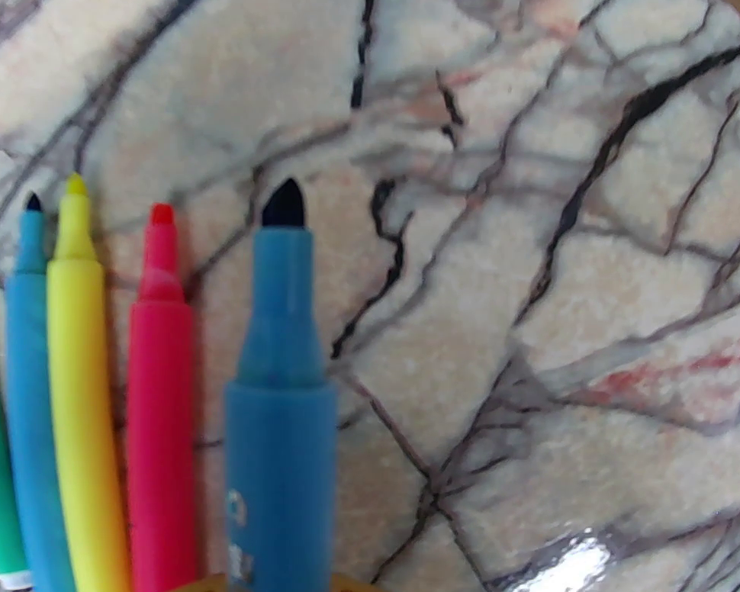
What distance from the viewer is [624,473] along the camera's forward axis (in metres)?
0.10

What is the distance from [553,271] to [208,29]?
0.12 metres

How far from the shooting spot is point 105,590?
96 millimetres

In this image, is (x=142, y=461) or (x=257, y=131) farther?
(x=257, y=131)

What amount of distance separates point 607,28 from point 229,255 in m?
0.13

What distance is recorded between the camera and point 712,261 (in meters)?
0.11

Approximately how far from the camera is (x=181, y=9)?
0.14m

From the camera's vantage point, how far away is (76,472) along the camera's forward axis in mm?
101

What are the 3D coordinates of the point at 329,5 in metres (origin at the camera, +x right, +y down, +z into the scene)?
(-0.009, -0.085, 0.132)

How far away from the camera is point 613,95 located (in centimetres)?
12.1

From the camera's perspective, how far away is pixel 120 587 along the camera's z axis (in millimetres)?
98

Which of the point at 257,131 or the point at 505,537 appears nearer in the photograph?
the point at 505,537

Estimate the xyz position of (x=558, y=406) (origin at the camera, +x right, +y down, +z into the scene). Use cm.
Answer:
(4.4, 2.5, 10.9)

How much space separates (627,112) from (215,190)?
0.11 m

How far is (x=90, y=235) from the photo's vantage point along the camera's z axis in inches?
4.95

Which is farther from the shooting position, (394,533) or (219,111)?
(219,111)

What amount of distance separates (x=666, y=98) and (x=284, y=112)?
11.1 cm

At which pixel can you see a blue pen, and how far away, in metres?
(279,432), 0.055 metres
